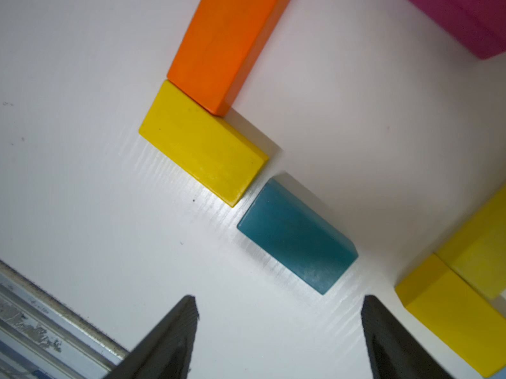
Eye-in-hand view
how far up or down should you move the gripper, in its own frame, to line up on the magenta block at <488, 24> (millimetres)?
up 105

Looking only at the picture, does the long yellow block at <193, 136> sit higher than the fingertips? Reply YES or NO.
YES

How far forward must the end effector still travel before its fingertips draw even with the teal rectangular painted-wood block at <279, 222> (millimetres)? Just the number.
29

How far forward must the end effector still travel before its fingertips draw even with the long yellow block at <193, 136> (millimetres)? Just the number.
43

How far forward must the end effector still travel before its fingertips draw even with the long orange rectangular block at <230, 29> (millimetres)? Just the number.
54

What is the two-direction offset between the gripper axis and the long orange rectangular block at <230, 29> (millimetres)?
left 21; up 105

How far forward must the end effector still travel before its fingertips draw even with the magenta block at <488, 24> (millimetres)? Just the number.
41

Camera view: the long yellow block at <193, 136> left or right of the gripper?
left

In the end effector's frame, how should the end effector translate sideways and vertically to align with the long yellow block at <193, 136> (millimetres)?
left 41; up 62

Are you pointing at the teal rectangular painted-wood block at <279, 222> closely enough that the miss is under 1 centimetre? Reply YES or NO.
NO

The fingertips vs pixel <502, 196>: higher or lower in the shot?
lower

